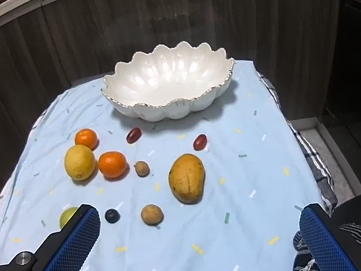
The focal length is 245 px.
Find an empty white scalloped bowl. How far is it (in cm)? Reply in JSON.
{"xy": [170, 83], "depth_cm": 57.4}
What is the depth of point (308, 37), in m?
0.766
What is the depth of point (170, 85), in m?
0.570
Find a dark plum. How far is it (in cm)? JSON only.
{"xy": [112, 215], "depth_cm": 30.8}
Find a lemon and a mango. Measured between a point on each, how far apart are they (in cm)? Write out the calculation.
Lemon: pixel (79, 162), depth ~ 35.2 cm
Mango: pixel (186, 177), depth ~ 32.4 cm
Difference in the image plane ~ 17.3 cm
Depth difference = 35.2 - 32.4 = 2.8 cm
Straight-line distance = sqrt(difference in the image plane**2 + depth difference**2) = sqrt(17.3**2 + 2.8**2) = 17.5 cm
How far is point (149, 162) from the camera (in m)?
0.393
